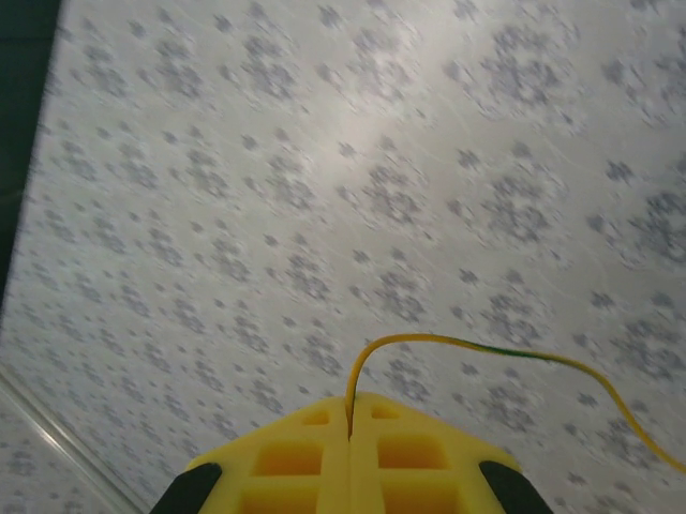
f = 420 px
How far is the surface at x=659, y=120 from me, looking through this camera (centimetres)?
22.2 cm

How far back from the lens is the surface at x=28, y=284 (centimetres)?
61.0 cm

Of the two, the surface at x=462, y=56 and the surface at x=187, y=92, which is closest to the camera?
the surface at x=462, y=56

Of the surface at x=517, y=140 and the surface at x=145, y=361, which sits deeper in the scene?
the surface at x=145, y=361

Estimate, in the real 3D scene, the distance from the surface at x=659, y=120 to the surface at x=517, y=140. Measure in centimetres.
7.1 cm

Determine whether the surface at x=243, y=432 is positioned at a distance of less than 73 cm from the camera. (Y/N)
Y

